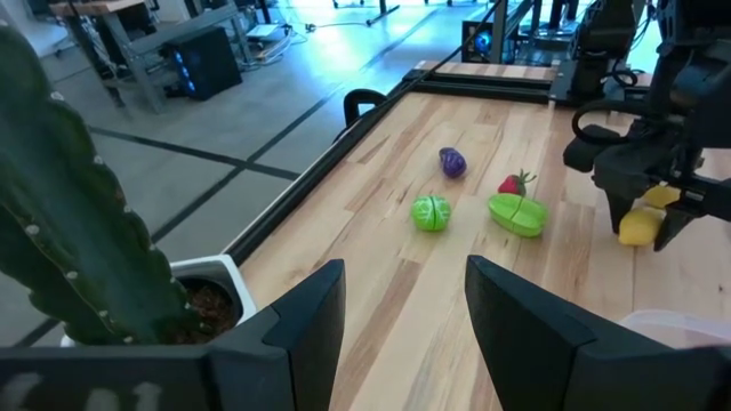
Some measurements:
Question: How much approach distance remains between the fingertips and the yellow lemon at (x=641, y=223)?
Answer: around 281 mm

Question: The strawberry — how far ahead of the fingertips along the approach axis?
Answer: around 398 mm

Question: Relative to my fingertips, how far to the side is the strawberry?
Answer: right by 190 mm

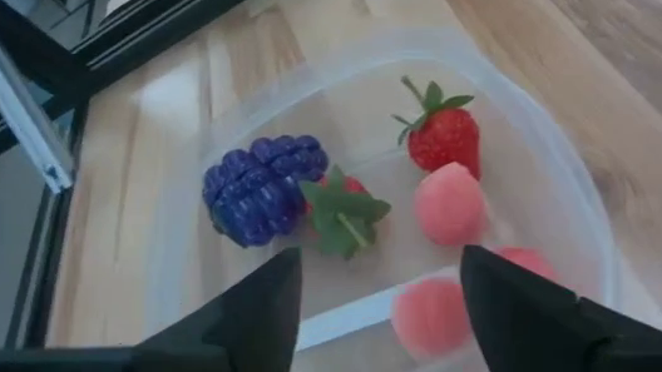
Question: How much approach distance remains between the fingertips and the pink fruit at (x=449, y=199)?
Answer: around 48 mm

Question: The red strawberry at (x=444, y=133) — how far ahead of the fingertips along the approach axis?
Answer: around 70 mm

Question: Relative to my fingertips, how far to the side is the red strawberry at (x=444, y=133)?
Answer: right by 30 mm

